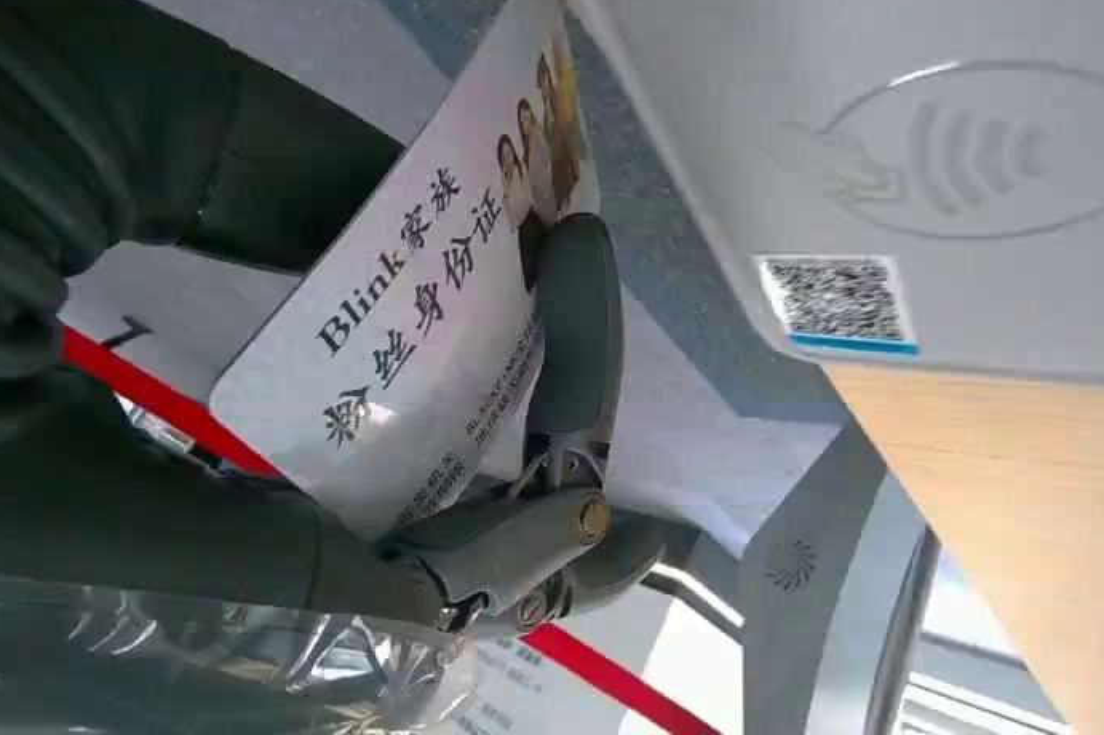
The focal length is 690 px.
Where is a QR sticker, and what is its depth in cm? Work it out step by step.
Pixel: (834, 297)
Opposite edges: (769, 303), (903, 306)
Size in the image = √((903 − 769)² + (306 − 303)²) = 134 px
True size ≈ 2.2 cm
Depth = focal length × true size / size in the image = 690 × 2.2 / 134 = 11.3 cm
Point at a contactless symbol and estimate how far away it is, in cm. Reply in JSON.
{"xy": [967, 144], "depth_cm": 8.0}
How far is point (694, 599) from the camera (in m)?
3.155
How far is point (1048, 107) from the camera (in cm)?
7.2
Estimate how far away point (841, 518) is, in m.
1.183
